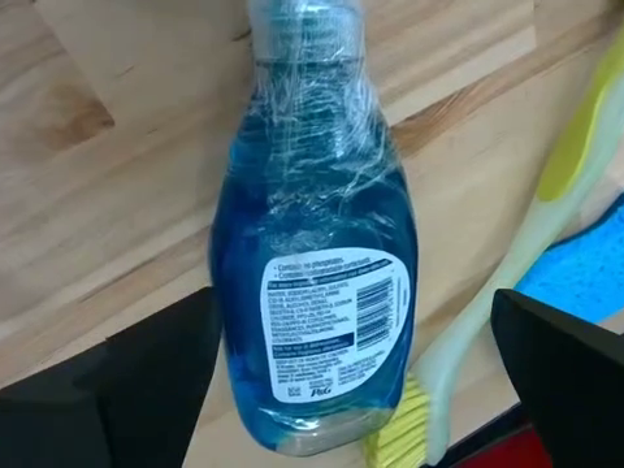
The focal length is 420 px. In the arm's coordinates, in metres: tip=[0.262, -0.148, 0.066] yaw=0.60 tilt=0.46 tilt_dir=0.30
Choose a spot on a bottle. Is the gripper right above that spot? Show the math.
Bottle: at (313, 281)
Going straight down, the gripper lands at: (330, 270)
Offset right in the image ≈ -0.004 m
Offset up in the image ≈ -0.003 m
Image right, in the arm's axes = (cos(yaw), sin(yaw)) = (cos(0.60), sin(0.60)) = (0.825, 0.565)
Image up, in the arm's axes = (-sin(yaw), cos(yaw)) = (-0.565, 0.825)
Move = offset right * image right + offset up * image up = -0.004 * (0.825, 0.565) + (-0.003) * (-0.565, 0.825) = (-0.002, -0.005) m
Target = tip + move = (0.262, -0.148) + (-0.002, -0.005) = (0.260, -0.153) m
Distance to move = sqrt((-0.002)^2 + (-0.005)^2) = 0.005 m
Lined up (within 0.02 m)? 0.005 < 0.02, so yes
